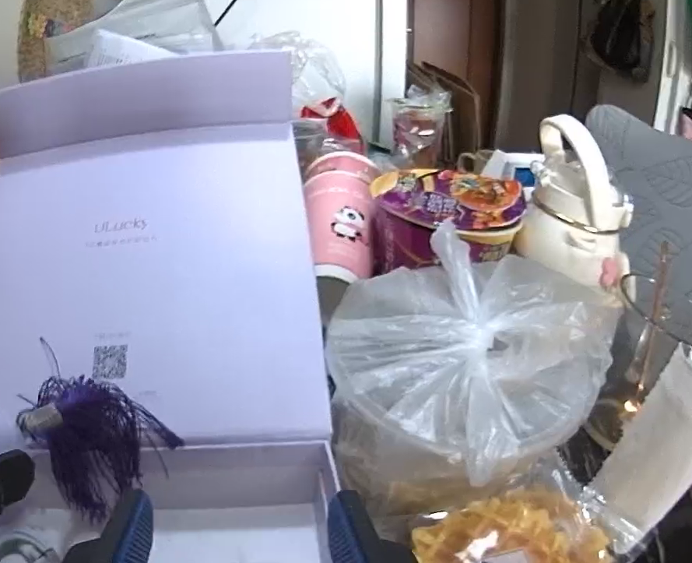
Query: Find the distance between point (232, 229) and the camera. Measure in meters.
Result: 0.273 meters
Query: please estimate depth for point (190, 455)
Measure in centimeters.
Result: 21.0 centimeters
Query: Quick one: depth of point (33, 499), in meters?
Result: 0.204 meters
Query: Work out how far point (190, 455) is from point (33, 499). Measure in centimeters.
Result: 10.4 centimeters
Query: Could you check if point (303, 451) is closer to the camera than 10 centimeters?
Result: no
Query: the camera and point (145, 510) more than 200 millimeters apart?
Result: no
